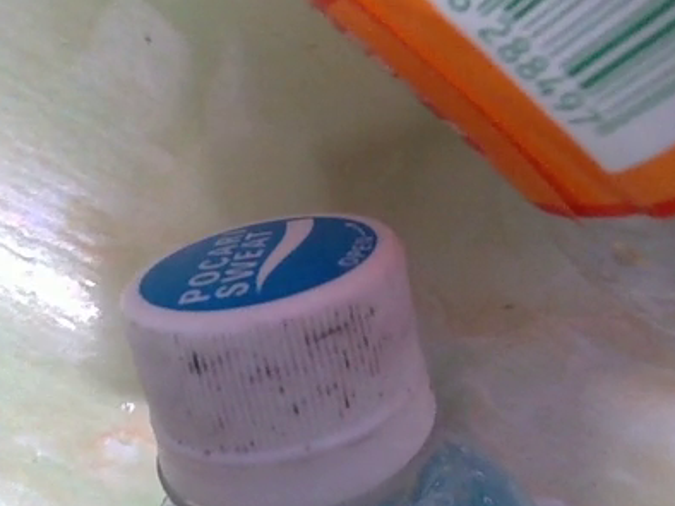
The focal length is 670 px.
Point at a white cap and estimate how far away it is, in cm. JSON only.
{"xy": [276, 355], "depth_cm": 6.2}
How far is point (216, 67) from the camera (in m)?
0.090
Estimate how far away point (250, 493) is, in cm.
6.6
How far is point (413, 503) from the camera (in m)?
0.075
